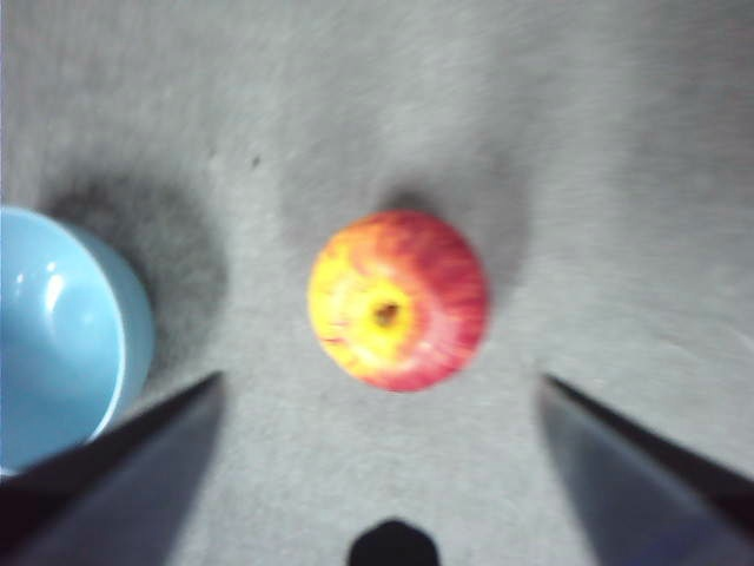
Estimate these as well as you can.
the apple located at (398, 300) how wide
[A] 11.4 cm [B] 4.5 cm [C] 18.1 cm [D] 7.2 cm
[D]
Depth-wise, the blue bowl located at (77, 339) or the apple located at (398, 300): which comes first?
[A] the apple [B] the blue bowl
[A]
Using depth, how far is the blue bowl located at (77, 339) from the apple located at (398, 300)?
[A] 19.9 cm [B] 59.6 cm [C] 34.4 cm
[A]
